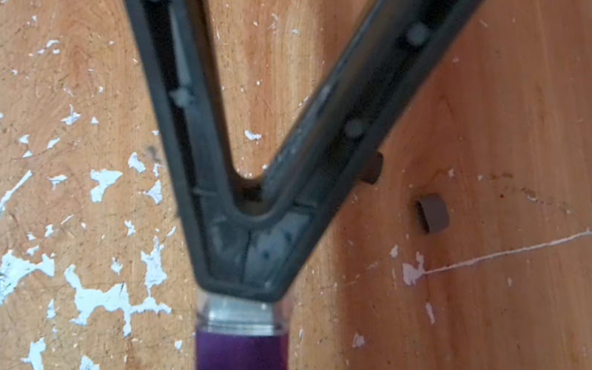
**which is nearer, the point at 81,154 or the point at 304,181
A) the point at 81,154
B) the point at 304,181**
B) the point at 304,181

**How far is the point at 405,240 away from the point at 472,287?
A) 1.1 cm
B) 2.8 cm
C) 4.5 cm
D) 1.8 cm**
C) 4.5 cm

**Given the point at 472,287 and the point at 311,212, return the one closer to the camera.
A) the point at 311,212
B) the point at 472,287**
A) the point at 311,212

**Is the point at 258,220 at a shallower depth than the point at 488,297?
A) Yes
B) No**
A) Yes

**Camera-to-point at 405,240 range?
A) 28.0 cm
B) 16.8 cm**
A) 28.0 cm

